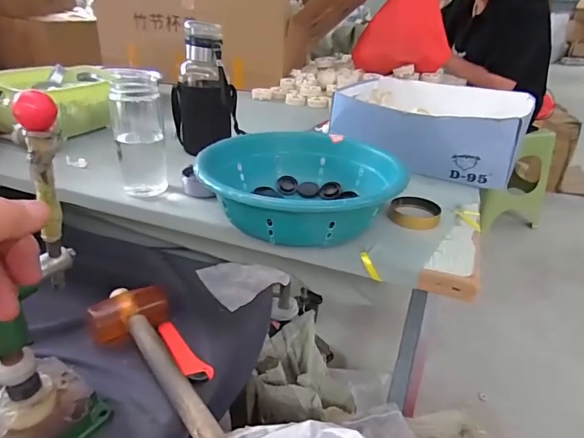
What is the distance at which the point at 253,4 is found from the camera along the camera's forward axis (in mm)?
1240

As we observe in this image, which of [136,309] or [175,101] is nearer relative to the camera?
[136,309]

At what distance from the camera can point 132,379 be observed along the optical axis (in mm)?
548

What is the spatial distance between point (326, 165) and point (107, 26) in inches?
44.21

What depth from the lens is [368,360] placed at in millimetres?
1302

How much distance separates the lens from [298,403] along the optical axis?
2.233 ft

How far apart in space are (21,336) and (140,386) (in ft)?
0.515

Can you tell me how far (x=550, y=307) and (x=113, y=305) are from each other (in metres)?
1.636

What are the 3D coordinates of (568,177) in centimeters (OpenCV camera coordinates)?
(162.4, -24.2, 241.7)

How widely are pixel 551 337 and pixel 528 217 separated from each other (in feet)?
1.861

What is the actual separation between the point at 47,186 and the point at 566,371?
1763 millimetres

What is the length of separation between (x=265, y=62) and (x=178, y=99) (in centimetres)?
62.7

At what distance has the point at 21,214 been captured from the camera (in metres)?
0.206

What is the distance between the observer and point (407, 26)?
122.8 cm

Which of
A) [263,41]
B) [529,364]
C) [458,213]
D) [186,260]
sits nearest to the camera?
[458,213]

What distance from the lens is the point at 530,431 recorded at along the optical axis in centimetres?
106.7

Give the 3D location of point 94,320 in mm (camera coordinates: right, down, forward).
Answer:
(-271, 140, 575)

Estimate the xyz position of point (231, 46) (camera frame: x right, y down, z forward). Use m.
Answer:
(-0.190, -0.541, 1.296)

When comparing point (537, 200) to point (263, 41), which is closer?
point (263, 41)

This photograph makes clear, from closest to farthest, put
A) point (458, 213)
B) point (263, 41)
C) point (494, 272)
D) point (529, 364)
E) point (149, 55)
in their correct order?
point (458, 213) → point (263, 41) → point (149, 55) → point (529, 364) → point (494, 272)

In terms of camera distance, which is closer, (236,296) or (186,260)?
(236,296)

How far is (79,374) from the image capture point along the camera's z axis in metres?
0.533

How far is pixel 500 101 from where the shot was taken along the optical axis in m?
0.837
